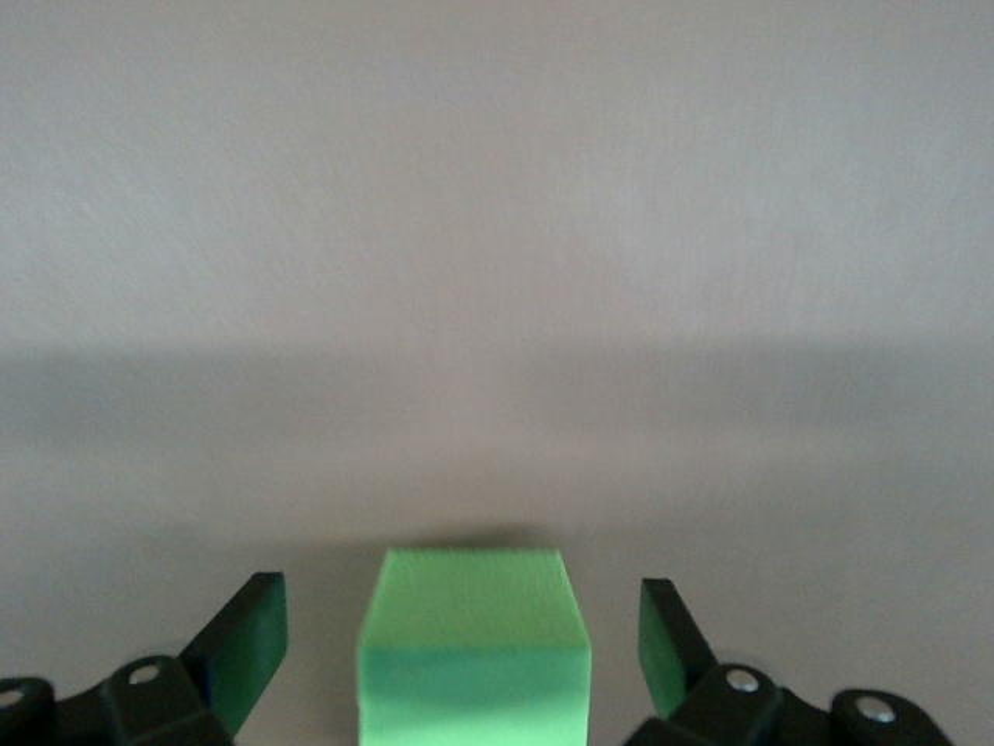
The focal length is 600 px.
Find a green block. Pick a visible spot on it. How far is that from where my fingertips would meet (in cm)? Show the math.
Where the fingertips would meet: at (464, 607), depth ≈ 16.4 cm
Green block: at (474, 639), depth ≈ 14.8 cm
Forward = object depth - fingertip depth = 14.8 - 16.4 = -1.6 cm
Right of the fingertips ≈ 0.4 cm
Down from the fingertips ≈ 0.2 cm
Straight-line distance = sqrt(forward^2 + right^2 + down^2) = sqrt((-1.6)^2 + 0.4^2 + 0.2^2) = 1.7 cm
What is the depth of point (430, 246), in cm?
19.5
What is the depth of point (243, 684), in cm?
12.7
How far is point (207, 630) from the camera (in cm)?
12.6
